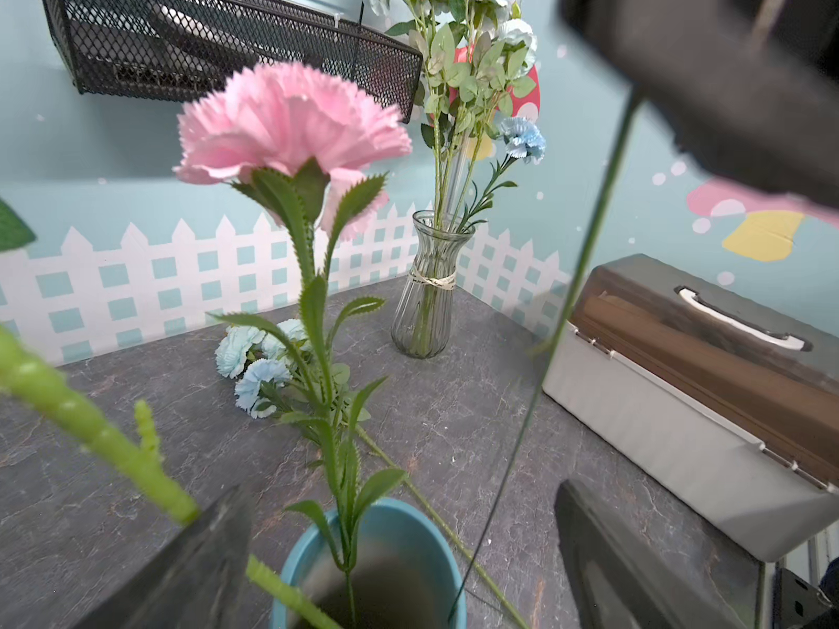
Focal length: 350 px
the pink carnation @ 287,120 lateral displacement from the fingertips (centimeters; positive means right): -3.1
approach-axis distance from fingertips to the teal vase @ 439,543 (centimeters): 2.7
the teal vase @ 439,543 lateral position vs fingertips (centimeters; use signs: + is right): 1.5
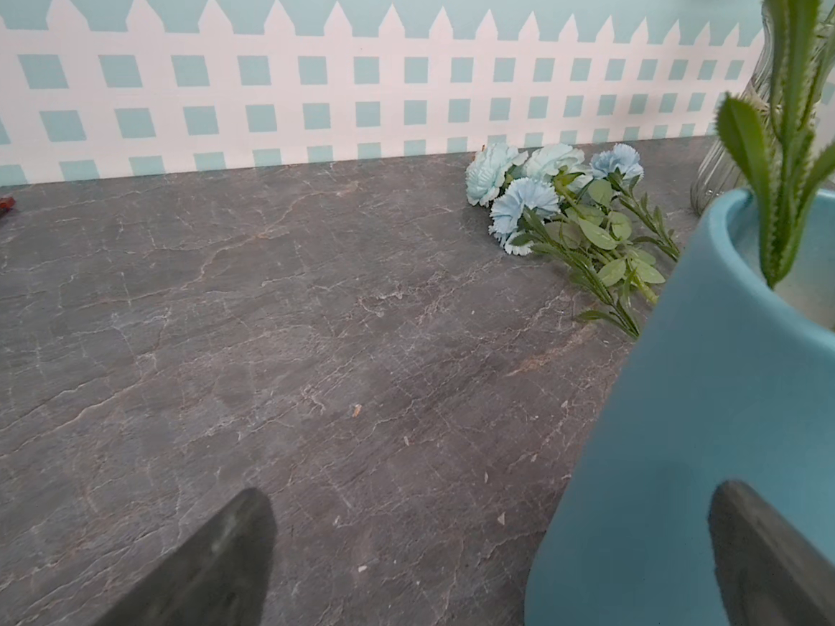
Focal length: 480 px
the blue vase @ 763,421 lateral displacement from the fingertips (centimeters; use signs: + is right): 5.7
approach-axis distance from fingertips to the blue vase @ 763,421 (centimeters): 1.2
